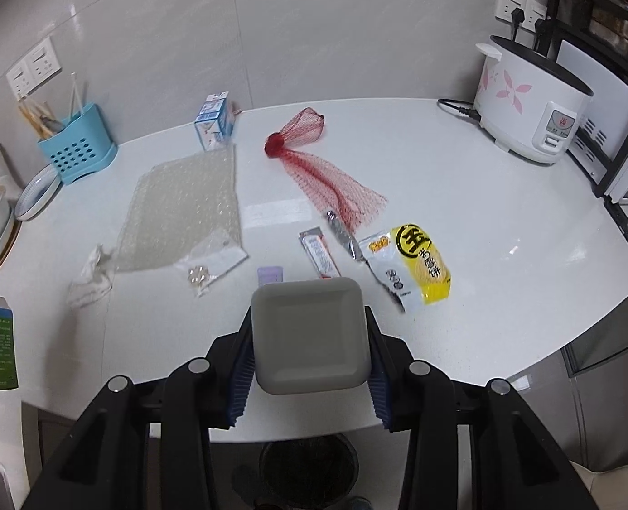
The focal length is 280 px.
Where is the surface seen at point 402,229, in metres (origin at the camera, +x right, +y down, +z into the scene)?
(0.100, -0.028, 0.303)

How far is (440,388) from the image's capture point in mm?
64

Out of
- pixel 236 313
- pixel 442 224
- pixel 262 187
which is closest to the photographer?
pixel 236 313

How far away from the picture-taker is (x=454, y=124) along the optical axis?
0.465m

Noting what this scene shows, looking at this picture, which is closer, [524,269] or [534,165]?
[524,269]

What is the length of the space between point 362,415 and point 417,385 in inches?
7.28

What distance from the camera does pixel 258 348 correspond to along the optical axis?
0.090m

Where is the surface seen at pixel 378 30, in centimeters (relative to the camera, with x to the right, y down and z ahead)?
(12.0, -41.3, 38.3)

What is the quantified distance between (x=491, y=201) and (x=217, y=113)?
44.6 centimetres

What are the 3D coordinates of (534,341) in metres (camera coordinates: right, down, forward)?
(0.253, 0.102, 0.236)

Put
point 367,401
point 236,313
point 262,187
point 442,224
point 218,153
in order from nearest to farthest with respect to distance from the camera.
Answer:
1. point 367,401
2. point 236,313
3. point 442,224
4. point 262,187
5. point 218,153

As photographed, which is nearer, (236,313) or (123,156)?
(236,313)

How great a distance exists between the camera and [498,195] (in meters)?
0.356

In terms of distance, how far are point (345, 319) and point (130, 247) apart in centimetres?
35.7

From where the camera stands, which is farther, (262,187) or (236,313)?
(262,187)

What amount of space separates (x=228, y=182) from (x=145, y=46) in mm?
330

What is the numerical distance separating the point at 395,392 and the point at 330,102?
0.557 meters

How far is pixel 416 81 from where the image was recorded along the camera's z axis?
1.581 feet

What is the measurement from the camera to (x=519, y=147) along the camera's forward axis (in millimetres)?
384

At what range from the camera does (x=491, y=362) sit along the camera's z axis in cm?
23.2

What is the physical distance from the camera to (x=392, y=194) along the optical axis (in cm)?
35.9

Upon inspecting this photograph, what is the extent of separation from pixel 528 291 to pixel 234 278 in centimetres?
35.5

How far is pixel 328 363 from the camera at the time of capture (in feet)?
0.289
